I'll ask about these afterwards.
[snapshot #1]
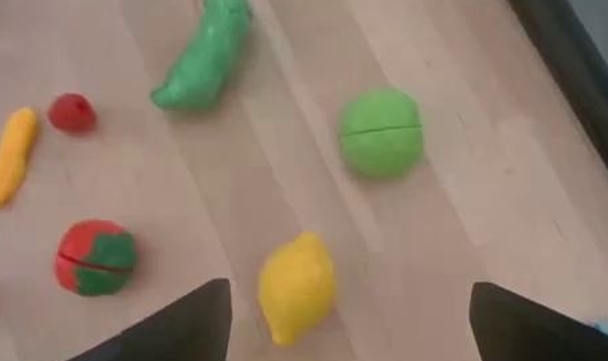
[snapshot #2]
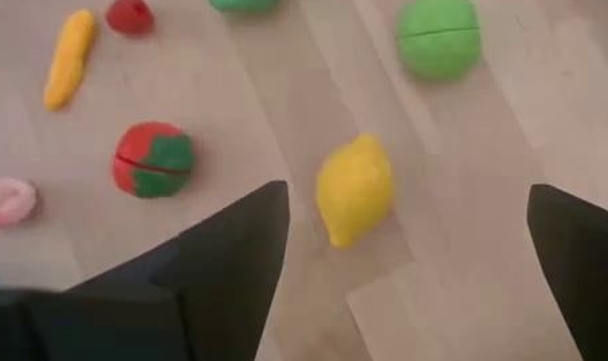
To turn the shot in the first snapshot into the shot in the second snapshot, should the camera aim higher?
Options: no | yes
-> no
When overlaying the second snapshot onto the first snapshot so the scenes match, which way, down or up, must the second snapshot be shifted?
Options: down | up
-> down
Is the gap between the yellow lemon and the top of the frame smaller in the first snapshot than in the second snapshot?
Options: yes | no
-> no
